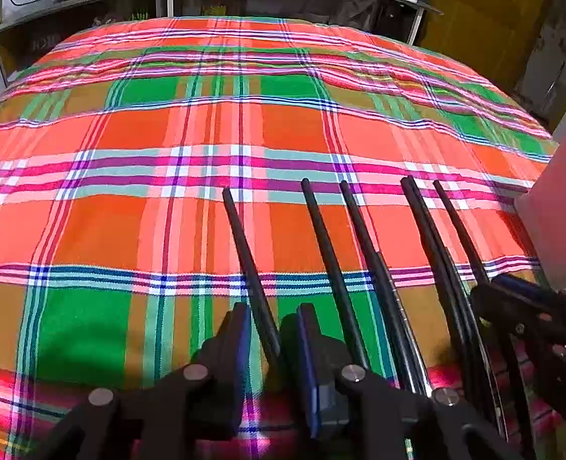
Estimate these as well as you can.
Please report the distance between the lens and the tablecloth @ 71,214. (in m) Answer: approximately 0.135 meters
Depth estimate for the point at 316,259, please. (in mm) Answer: approximately 147 millimeters
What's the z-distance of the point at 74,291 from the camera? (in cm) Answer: approximately 11.3 centimeters
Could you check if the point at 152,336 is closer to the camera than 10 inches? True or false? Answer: true
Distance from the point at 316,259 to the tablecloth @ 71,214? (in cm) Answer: approximately 12.8 centimeters
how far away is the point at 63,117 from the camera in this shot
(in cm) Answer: approximately 18.3 centimeters
